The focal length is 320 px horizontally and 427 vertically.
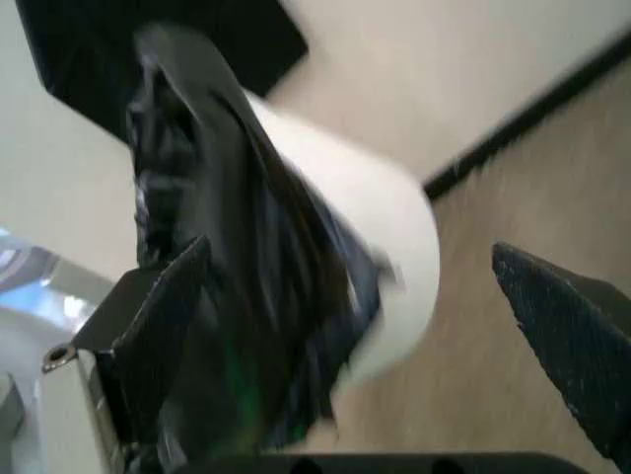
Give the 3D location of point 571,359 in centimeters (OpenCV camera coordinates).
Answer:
(7.0, 2.4, 8.5)

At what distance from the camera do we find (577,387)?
3.29 inches

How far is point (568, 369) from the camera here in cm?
8.6

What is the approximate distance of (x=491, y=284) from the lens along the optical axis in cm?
58.0

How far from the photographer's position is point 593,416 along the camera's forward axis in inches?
3.10

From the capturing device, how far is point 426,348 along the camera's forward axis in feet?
2.062

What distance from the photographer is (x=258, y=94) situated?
0.537 m

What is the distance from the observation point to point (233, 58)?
0.492 metres

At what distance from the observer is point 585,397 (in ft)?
0.266

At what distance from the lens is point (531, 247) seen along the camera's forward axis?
552 mm
